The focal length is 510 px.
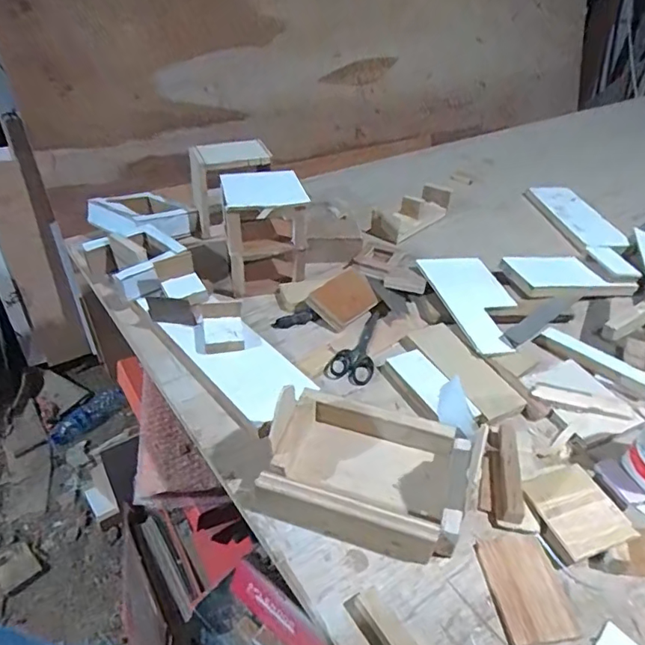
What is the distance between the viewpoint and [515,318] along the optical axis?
2.403 ft

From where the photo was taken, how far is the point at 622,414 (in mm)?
598

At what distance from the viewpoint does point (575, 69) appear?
2.348 metres

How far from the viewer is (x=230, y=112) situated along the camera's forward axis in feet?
5.287

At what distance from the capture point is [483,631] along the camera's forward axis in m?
0.429

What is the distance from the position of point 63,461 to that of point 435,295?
1.219 m

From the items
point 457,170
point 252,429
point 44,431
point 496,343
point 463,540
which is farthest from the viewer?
point 44,431

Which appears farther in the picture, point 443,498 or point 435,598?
point 443,498

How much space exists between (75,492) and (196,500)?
2.941 feet

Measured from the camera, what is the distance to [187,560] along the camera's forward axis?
0.916 m

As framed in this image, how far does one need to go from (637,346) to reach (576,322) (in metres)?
0.088

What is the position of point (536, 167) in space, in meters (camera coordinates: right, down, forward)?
(0.532, -0.387, 1.260)

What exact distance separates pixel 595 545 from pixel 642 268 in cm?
59.5

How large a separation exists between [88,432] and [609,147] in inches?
66.98

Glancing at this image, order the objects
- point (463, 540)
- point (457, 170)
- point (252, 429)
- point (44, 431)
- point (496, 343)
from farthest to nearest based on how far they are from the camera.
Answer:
1. point (44, 431)
2. point (457, 170)
3. point (496, 343)
4. point (252, 429)
5. point (463, 540)

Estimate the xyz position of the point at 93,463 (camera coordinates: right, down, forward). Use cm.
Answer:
(-64.4, 39.7, 142.5)

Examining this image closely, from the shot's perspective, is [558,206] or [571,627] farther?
[558,206]

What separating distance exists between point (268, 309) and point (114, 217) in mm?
356

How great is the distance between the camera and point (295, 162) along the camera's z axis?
1.741 meters

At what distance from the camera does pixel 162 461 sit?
26.05 inches

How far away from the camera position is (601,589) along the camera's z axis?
0.459 metres

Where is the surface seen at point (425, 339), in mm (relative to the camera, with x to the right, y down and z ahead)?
(147, 24, 722)

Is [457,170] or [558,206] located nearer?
[558,206]
